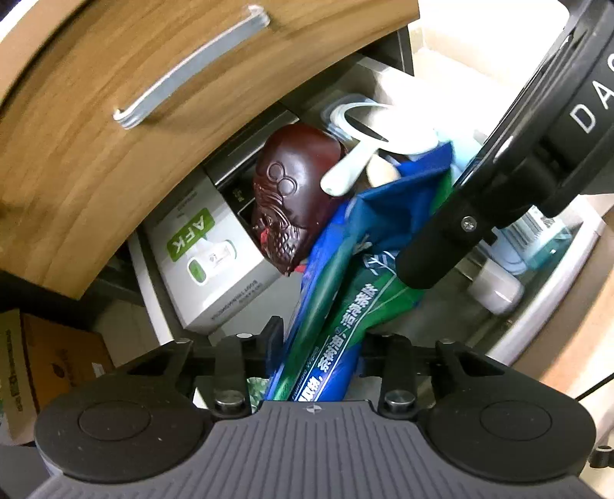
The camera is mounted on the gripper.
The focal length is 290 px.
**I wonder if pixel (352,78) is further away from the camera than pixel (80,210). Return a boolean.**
True

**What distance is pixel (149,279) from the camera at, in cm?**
About 20.2 centimeters

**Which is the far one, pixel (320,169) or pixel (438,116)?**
Pixel (438,116)

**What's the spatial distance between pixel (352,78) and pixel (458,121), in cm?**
About 12.0 centimeters

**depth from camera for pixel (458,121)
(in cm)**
About 18.8 centimeters

